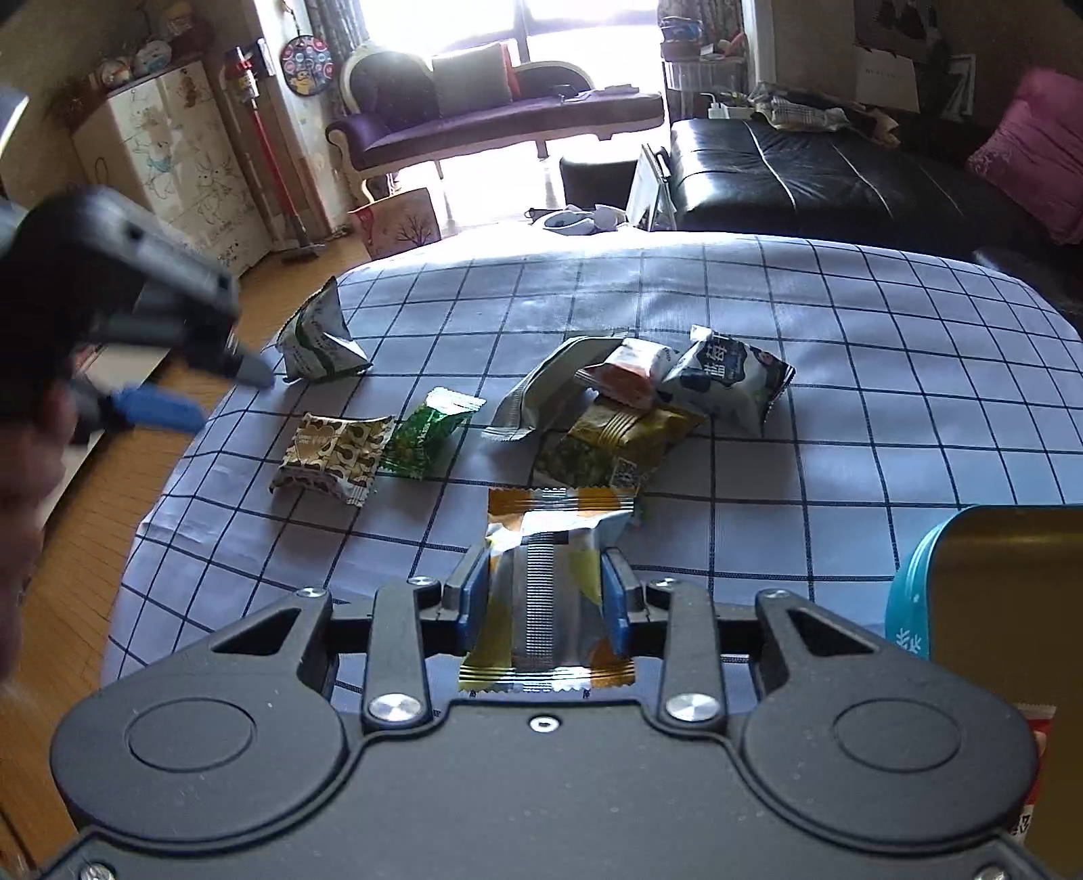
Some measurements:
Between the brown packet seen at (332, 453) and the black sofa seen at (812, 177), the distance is one hundred twenty-six centimetres.
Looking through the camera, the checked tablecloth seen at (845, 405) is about twenty-two centimetres away.
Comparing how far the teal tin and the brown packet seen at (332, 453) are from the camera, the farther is the brown packet.
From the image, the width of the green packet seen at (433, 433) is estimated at two centimetres.
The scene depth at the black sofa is one hundred centimetres.
